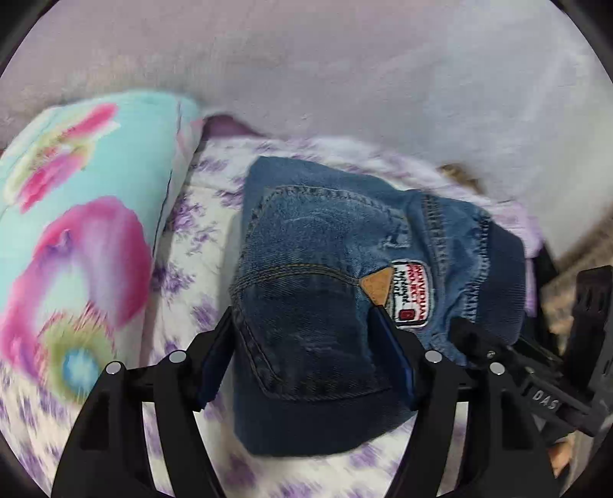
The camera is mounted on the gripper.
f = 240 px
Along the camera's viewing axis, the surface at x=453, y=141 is 33.0 cm out.
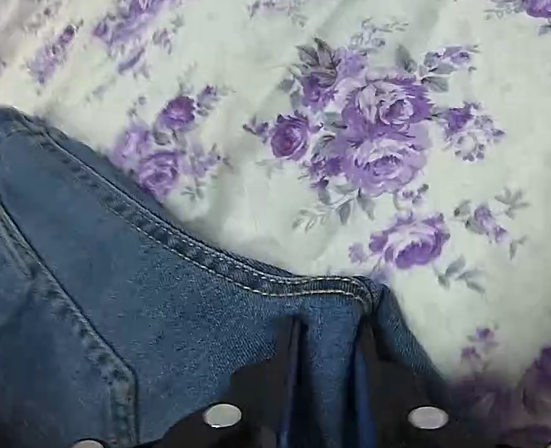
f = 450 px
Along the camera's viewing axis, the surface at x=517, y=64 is 13.5 cm out.
